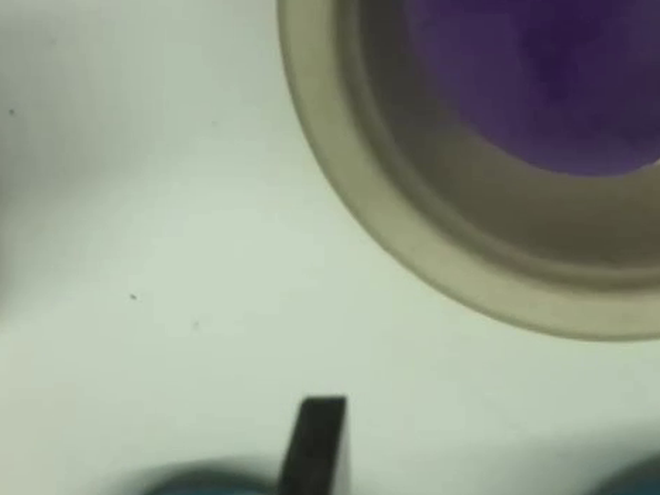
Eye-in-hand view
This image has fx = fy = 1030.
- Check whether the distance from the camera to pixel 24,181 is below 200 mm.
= no
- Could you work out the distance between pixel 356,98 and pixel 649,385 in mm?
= 125
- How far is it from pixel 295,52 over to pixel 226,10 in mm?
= 36
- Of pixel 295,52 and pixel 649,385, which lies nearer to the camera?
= pixel 295,52
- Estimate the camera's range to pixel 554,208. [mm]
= 268
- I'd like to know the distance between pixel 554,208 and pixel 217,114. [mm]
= 100
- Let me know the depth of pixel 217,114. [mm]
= 300
